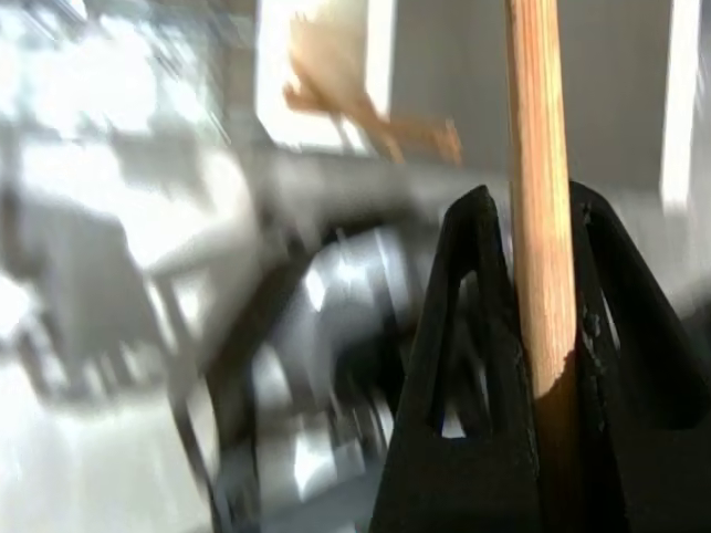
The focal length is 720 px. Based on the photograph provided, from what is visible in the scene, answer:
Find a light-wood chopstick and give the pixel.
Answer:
[527,50]

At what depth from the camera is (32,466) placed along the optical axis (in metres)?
1.030

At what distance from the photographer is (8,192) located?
963 mm

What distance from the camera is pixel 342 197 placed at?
111.8 cm

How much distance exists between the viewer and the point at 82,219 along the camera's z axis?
3.280ft

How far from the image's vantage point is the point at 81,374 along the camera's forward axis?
1025 mm

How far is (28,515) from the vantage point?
1048mm

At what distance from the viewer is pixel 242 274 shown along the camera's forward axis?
1081 millimetres

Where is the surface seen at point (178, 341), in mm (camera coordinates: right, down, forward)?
(-240, 102, 1064)

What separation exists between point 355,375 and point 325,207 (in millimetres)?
336

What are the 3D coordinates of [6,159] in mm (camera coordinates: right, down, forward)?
(-419, -132, 953)

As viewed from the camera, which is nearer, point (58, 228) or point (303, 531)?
point (303, 531)

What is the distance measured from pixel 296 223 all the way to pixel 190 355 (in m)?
0.238

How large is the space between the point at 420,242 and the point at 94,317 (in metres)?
0.453

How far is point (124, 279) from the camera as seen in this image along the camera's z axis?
3.384 ft

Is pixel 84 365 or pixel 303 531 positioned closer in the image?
pixel 303 531

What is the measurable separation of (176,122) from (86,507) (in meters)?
0.546
